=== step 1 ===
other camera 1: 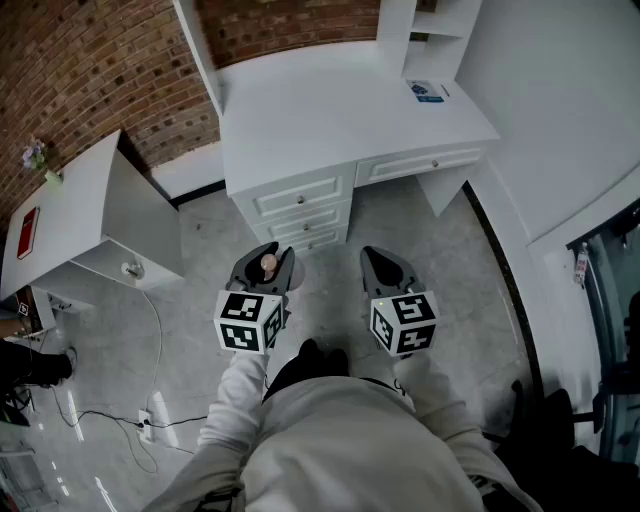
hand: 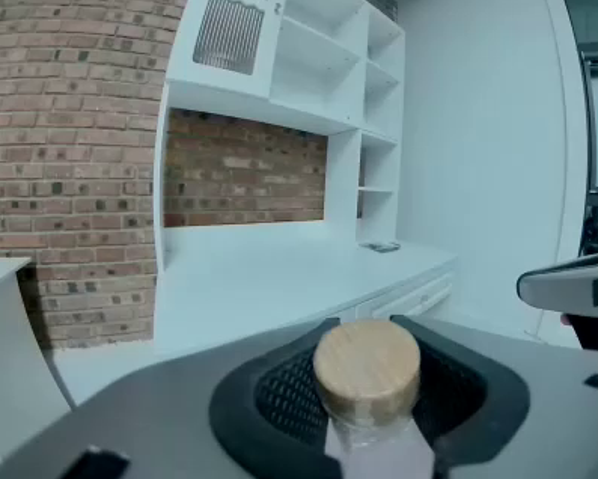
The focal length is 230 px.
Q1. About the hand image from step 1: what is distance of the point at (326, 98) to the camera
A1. I'd say 969 millimetres.

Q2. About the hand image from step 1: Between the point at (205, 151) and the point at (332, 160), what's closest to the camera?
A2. The point at (205, 151) is nearer.

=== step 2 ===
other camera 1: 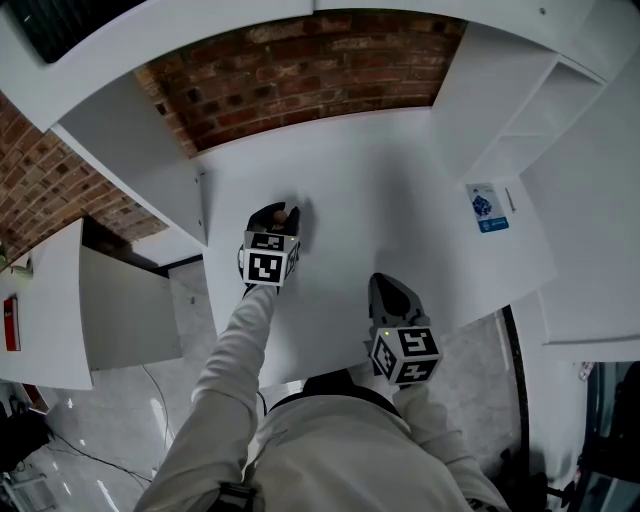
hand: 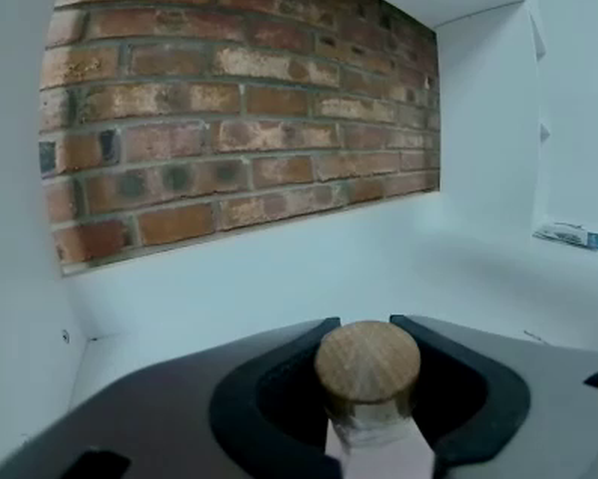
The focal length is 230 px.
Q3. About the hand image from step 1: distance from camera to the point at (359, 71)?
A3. Around 784 millimetres.

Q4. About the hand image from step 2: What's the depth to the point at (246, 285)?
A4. 320 millimetres, roughly.

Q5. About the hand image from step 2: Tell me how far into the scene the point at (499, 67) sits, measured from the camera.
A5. Its depth is about 255 millimetres.

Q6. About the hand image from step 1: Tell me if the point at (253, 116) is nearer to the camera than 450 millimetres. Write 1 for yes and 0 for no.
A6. 0

